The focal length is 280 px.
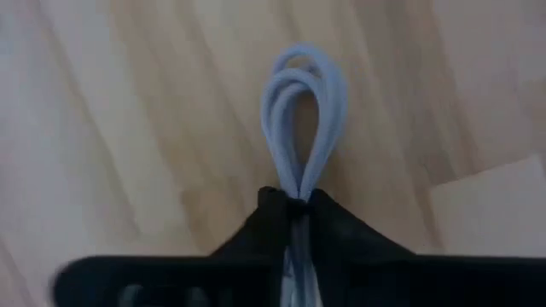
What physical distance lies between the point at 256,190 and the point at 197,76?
0.172 ft

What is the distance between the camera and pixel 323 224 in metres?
0.079

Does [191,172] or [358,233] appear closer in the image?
[358,233]

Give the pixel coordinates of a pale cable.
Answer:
(304, 101)

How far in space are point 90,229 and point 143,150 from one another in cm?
4.7

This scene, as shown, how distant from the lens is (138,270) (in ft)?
0.112

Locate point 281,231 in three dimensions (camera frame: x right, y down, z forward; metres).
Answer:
(0.002, 0.020, 0.072)

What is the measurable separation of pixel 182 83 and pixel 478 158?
4.71 inches

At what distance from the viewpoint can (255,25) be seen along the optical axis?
0.107m

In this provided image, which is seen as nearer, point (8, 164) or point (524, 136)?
point (524, 136)

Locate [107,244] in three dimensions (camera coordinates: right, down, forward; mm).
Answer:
(-78, 41, 126)

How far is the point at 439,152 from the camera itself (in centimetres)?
10.6

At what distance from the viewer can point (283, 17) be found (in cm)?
10.5

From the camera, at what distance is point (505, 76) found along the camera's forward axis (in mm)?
100

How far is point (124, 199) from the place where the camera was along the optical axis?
12.2cm

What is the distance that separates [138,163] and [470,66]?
0.137 metres

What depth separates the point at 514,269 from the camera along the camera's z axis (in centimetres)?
3.6

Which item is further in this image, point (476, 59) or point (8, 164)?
point (8, 164)
